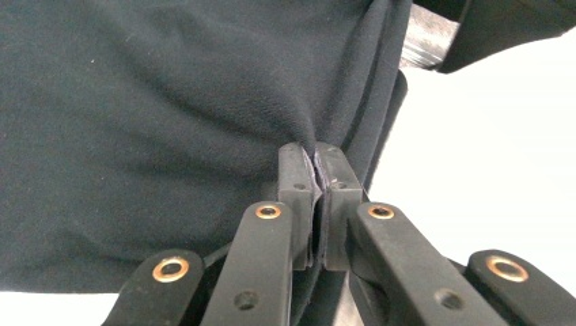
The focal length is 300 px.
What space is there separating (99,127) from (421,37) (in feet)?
4.249

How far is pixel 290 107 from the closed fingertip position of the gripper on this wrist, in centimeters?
5.1

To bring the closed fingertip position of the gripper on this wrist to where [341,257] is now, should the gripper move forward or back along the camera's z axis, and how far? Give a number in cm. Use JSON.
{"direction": "back", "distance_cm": 2.5}

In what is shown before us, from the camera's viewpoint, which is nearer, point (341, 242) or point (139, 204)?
point (341, 242)

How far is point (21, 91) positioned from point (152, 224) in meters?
0.107

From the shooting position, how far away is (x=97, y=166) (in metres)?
0.146

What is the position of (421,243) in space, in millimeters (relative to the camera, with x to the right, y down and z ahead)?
(29, 18, 63)

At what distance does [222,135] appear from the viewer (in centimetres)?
15.3

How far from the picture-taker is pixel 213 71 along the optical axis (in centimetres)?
16.0

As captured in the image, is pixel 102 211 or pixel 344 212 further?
pixel 102 211

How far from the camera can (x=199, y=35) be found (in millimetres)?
172

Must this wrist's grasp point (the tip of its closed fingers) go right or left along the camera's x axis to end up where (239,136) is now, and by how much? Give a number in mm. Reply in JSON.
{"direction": "left", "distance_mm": 35}

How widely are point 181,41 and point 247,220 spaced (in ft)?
0.465

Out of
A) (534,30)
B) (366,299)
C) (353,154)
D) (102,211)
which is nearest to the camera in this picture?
(366,299)

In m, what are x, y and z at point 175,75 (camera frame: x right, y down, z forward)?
(-0.060, -0.047, 0.160)

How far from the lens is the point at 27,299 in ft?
0.394

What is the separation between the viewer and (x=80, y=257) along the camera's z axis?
126mm

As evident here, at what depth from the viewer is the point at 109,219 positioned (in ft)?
0.435

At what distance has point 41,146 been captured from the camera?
0.144m

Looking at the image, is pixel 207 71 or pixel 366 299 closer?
pixel 366 299

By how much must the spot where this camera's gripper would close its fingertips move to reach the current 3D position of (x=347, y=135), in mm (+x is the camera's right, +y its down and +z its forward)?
(23, -22, 52)

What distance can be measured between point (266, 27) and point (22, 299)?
0.596 feet

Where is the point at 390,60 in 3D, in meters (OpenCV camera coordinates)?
(0.066, -0.065, 0.186)

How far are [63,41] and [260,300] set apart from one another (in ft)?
0.660

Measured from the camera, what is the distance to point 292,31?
0.185 meters

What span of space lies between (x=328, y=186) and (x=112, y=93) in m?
0.142

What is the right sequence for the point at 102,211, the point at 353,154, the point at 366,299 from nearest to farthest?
the point at 366,299
the point at 102,211
the point at 353,154
